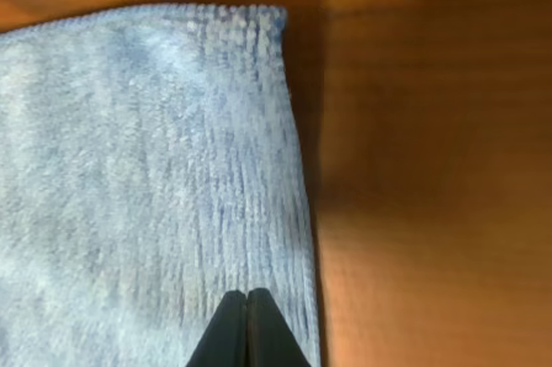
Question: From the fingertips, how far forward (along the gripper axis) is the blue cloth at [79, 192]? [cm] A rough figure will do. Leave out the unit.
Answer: 4

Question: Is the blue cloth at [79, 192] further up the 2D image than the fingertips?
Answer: yes

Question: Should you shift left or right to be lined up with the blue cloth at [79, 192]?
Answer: left

